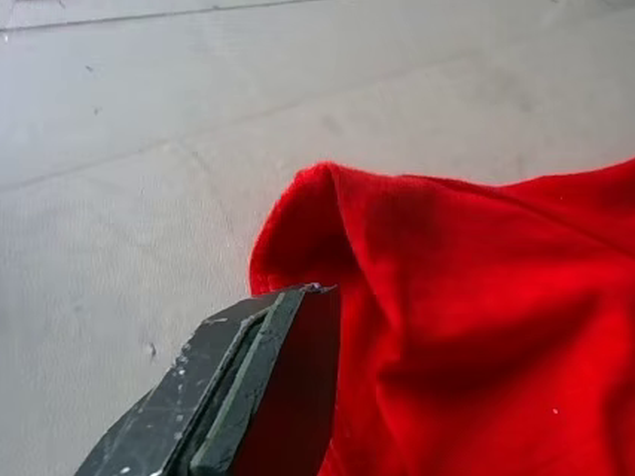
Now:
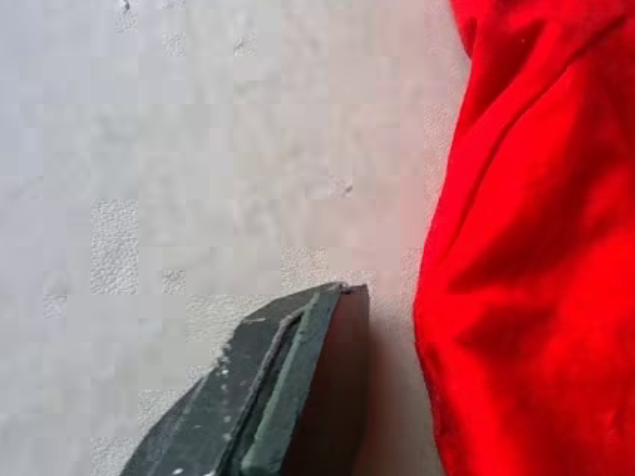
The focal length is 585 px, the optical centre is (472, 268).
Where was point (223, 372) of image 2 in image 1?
on the gripper
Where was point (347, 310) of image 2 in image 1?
on the gripper
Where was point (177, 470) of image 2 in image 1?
on the gripper
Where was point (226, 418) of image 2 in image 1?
on the gripper
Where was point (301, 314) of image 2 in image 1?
on the gripper
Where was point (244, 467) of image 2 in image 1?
on the gripper
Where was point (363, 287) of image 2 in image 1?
on the gripper
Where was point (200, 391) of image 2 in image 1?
on the gripper
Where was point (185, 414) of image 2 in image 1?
on the gripper
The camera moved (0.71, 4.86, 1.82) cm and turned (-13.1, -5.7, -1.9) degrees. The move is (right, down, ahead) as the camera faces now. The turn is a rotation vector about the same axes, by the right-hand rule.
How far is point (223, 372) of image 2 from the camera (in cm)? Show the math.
Same point in image 1: it moves with the camera, so can't triangulate
Depth by eye ≈ 6.8 cm
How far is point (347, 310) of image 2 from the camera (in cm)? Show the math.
Same point in image 1: it moves with the camera, so can't triangulate
Depth by eye ≈ 8.1 cm
